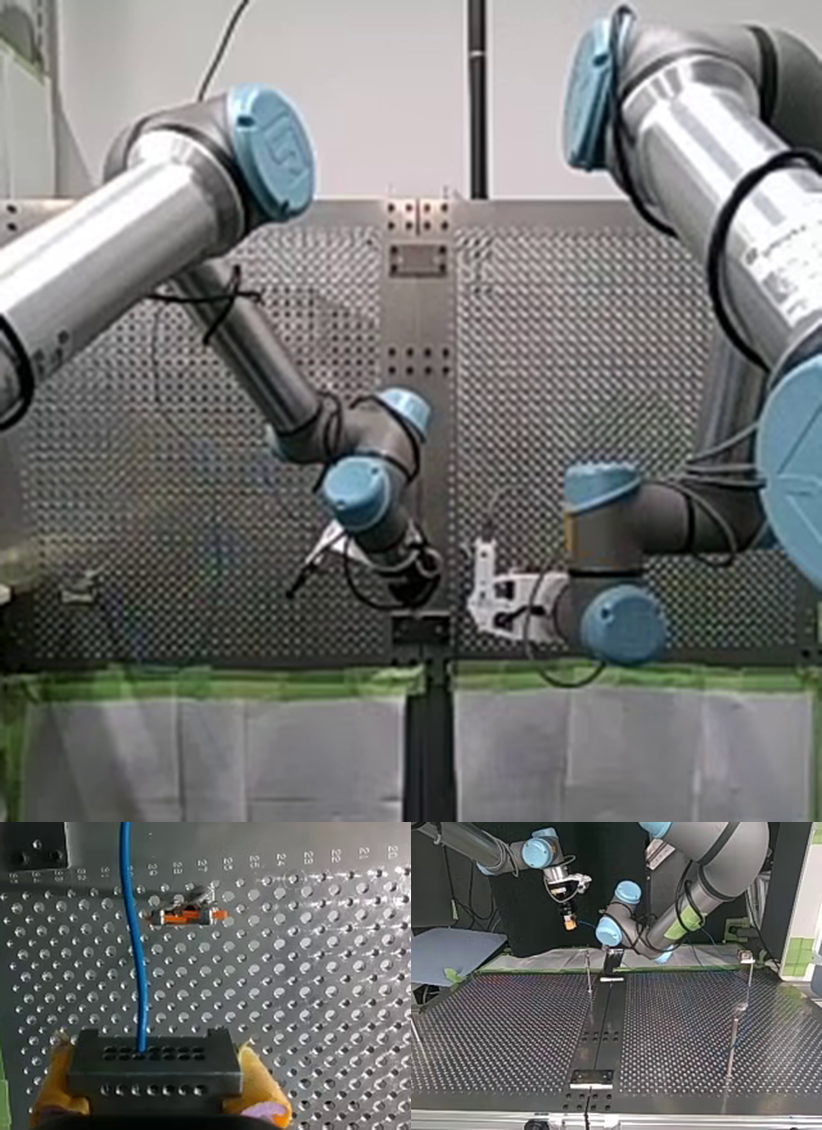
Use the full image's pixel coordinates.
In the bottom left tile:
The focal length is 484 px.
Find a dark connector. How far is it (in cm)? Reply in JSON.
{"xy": [157, 1085], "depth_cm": 11.6}
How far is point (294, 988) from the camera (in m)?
0.40
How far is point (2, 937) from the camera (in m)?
0.43
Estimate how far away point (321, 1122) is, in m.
0.42
